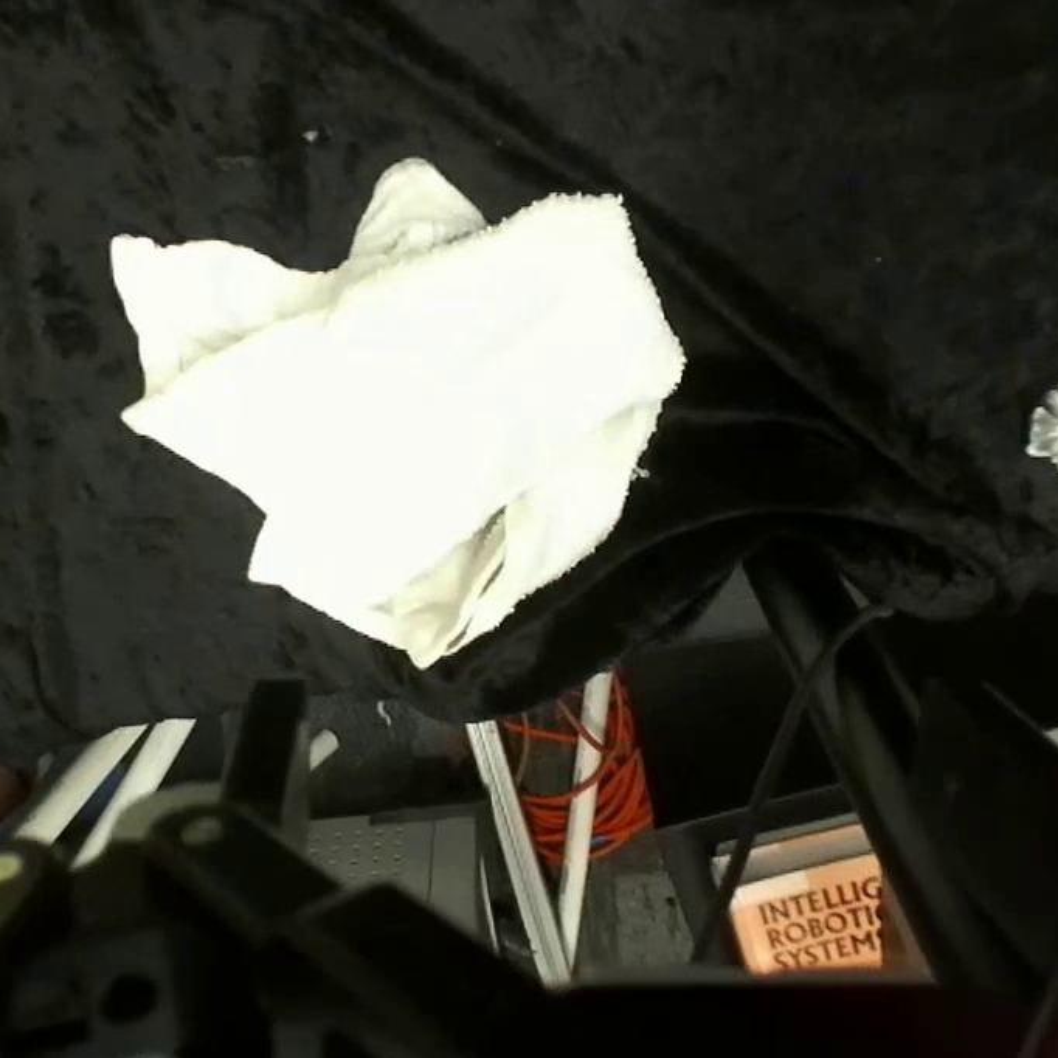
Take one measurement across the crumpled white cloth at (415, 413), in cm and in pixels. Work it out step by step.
True size ≈ 17.1 cm
Opposite edges: (205, 471), (678, 342)
Size in pixels = √((678 − 205)² + (471 − 342)²) = 490 px
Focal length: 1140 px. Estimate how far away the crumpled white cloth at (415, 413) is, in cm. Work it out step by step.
Depth = focal length × true size / size in pixels = 1140 × 17.1 / 490 = 39.8 cm
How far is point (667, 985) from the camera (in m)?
0.10
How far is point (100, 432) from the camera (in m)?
0.45
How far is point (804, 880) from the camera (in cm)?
92.3
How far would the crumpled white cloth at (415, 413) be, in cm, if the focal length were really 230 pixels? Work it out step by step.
Depth = focal length × true size / size in pixels = 230 × 17.1 / 490 = 8.0 cm
